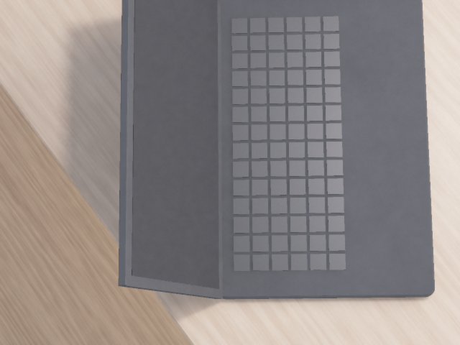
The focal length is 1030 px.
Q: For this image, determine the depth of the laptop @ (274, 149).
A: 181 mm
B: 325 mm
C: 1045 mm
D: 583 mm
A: C
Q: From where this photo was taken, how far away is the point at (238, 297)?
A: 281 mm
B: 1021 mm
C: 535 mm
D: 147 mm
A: B
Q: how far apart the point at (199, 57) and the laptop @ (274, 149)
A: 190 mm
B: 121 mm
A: B
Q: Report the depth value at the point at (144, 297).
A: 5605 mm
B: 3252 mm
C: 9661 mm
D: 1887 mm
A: D
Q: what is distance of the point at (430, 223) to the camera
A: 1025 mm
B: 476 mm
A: A
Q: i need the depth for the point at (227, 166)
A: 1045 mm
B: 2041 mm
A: A
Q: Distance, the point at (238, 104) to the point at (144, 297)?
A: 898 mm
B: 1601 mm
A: A
